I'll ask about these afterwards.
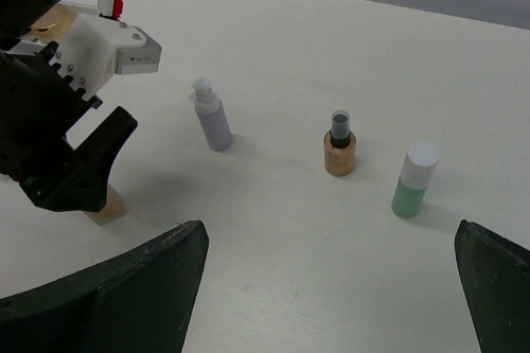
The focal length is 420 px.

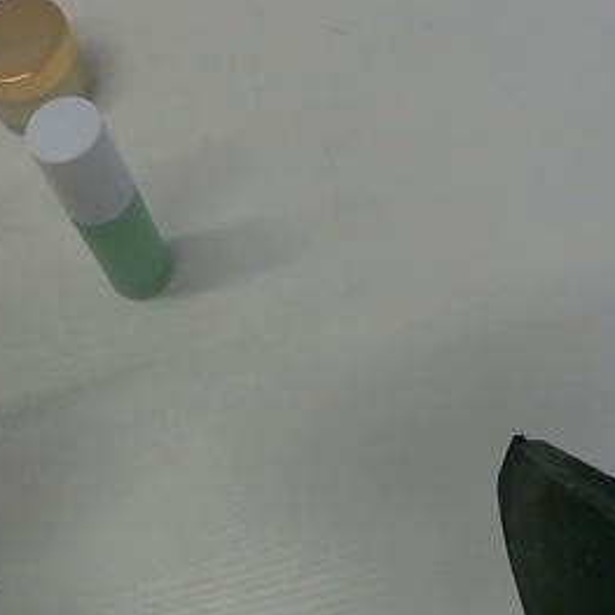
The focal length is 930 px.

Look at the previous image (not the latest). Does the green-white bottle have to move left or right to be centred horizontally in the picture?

left

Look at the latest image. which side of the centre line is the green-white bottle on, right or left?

left

